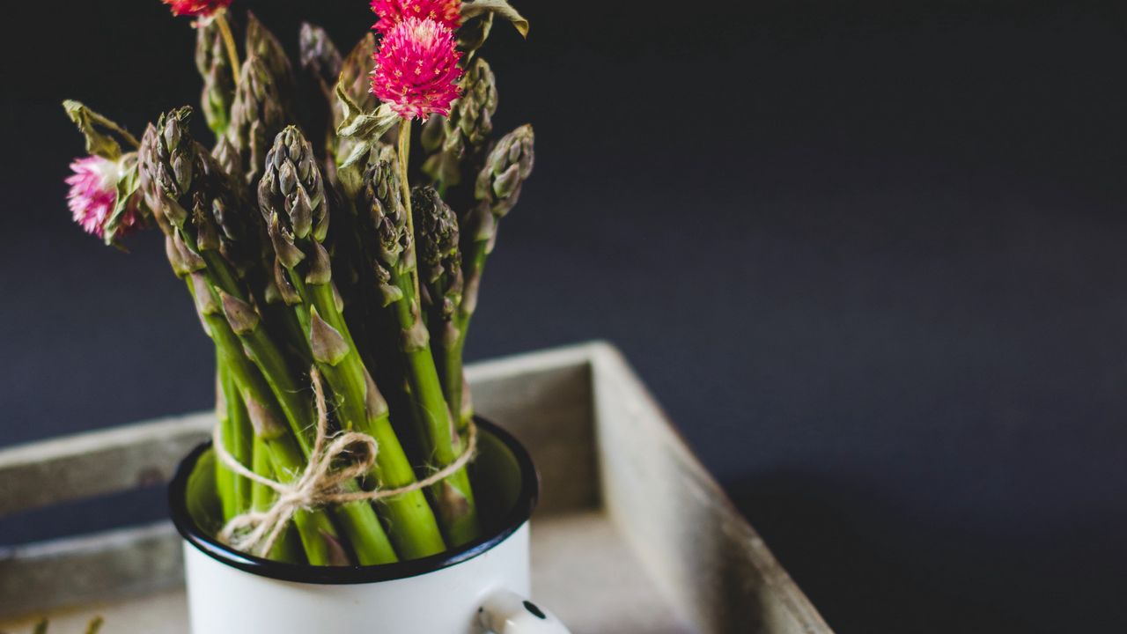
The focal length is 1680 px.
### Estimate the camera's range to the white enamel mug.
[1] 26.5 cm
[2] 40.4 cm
2

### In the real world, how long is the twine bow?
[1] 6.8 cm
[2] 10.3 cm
1

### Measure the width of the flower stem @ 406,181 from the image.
0.2 cm

